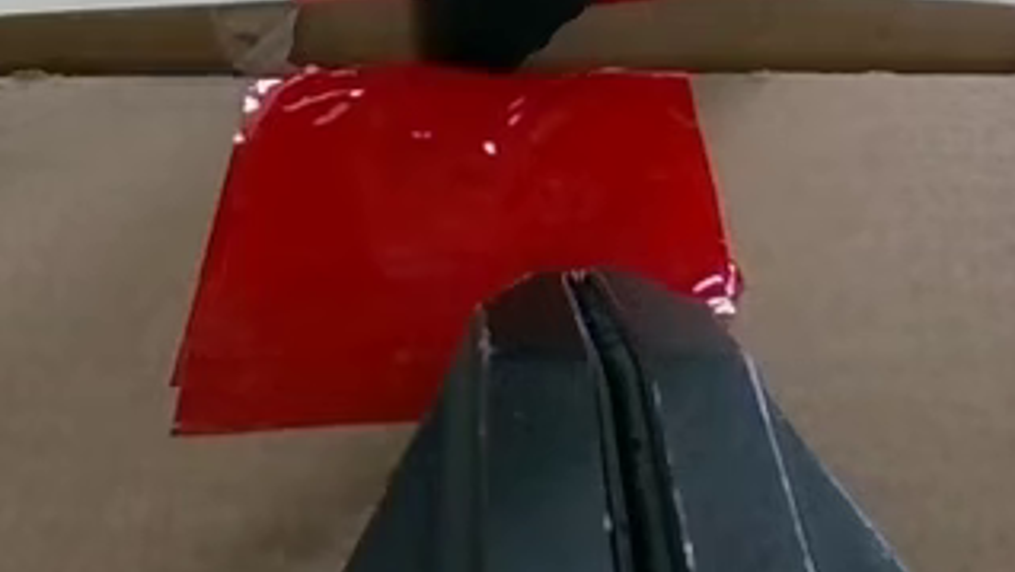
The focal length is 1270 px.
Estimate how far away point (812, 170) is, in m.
0.12
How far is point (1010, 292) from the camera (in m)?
0.11
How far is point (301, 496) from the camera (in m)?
0.10
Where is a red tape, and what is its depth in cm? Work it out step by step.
Pixel: (394, 193)
Edge pixels: (206, 256), (719, 220)
Apparent span = √((719 - 206)² + (256 - 220)²) = 514 px
Real span ≈ 4.7 cm
Distance = focal length · real span / apparent span = 1270 · 4.7 / 514 = 11.6 cm
